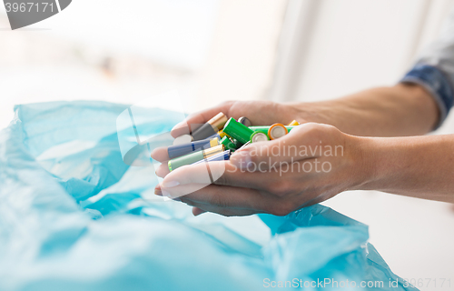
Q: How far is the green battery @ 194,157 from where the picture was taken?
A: About 30.7 centimetres.
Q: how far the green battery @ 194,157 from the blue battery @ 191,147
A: About 2.8 centimetres.
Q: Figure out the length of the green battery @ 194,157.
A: About 4.7 centimetres.
